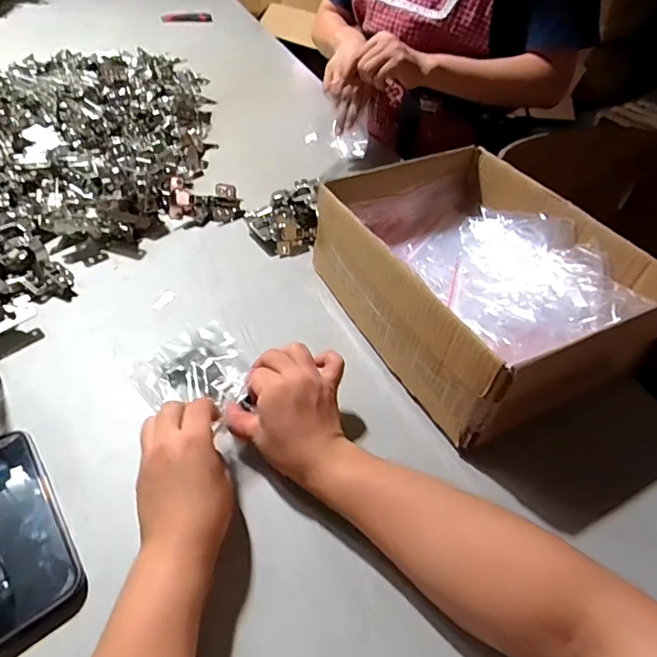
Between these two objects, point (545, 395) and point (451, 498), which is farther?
point (545, 395)

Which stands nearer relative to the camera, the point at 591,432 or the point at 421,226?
the point at 591,432

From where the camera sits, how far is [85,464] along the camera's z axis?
0.439 meters

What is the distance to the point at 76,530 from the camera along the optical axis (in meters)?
0.398

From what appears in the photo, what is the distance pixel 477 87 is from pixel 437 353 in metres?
0.560

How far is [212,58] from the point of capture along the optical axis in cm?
134.3

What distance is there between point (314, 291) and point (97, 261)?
0.293m

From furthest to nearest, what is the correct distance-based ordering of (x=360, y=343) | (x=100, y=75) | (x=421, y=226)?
(x=100, y=75) → (x=421, y=226) → (x=360, y=343)

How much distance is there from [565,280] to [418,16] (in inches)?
21.03

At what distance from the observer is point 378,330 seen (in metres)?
0.525

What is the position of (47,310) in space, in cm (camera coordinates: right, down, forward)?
(-33.1, -2.3, 55.0)

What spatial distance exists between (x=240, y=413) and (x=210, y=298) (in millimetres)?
190

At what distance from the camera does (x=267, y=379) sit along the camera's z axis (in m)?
0.423

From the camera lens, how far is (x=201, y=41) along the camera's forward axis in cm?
138.3

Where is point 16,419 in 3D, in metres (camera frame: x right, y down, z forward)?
(-0.299, 0.086, 0.456)

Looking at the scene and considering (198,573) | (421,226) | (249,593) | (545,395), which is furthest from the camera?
(421,226)

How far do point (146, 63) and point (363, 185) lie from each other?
2.266 feet

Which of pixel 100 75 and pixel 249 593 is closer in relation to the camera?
pixel 249 593

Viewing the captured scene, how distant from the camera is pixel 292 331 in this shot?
560 millimetres

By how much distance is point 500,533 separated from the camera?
346mm

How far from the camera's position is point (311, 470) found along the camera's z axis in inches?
15.69

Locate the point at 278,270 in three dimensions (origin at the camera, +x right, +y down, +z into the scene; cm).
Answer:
(-6.7, -7.8, 62.8)

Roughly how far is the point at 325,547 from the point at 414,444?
0.125 m
